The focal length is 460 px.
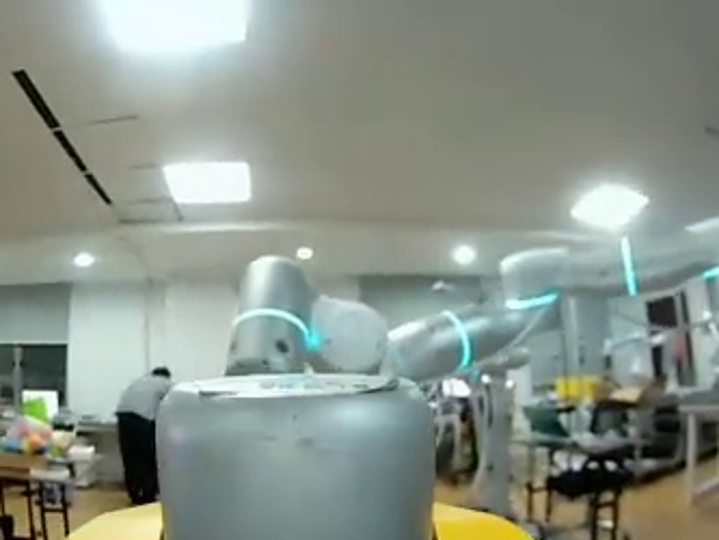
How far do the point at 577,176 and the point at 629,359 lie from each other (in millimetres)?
2595

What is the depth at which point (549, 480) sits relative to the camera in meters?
2.469

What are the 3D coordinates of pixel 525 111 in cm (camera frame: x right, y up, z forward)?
(105.8, 100.7, 263.6)

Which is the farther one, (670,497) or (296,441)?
(670,497)

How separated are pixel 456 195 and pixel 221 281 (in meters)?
2.748

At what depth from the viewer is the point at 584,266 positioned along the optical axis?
73.0cm

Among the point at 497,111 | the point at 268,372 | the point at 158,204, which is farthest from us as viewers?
the point at 158,204

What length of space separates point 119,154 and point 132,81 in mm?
773

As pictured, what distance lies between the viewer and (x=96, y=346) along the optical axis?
14.370 ft

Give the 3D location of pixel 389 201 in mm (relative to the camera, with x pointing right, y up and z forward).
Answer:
(263, 582, 3884)

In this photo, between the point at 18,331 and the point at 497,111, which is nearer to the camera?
the point at 497,111

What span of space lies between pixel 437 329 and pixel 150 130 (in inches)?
94.98

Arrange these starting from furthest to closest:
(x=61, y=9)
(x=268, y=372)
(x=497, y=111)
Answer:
(x=497, y=111)
(x=61, y=9)
(x=268, y=372)

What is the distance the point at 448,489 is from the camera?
3.901 m

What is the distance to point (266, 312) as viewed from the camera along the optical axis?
55.5 cm

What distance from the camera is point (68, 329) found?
433.3 cm

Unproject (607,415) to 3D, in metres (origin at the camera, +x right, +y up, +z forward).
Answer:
(1.700, -0.927, 2.647)

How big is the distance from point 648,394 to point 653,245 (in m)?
4.060

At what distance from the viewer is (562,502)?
2935 millimetres

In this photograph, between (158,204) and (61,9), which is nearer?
(61,9)

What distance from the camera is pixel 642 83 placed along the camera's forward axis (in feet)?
7.364

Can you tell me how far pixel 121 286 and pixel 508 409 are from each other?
13.923 feet

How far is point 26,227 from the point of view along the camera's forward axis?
3.340m
